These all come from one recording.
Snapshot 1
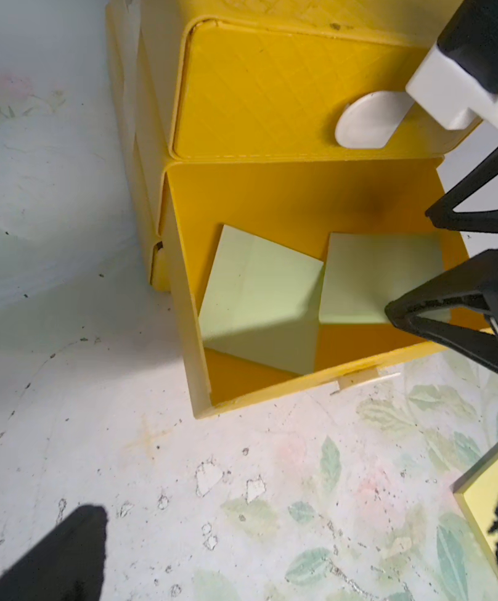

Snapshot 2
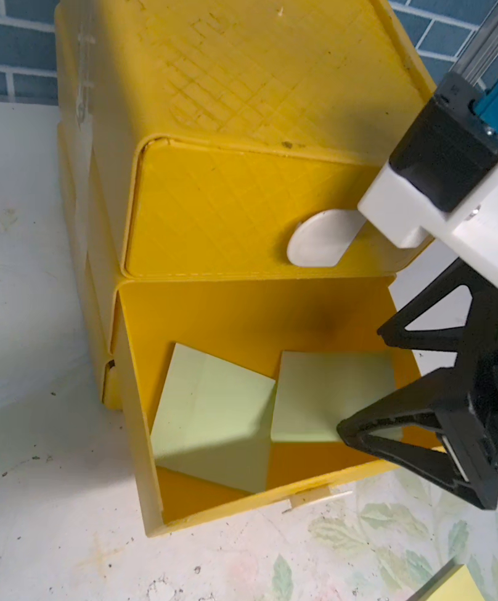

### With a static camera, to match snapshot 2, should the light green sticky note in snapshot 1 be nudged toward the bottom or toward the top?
toward the bottom

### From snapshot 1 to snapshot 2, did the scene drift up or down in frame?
down

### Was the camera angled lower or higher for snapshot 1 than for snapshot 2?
lower

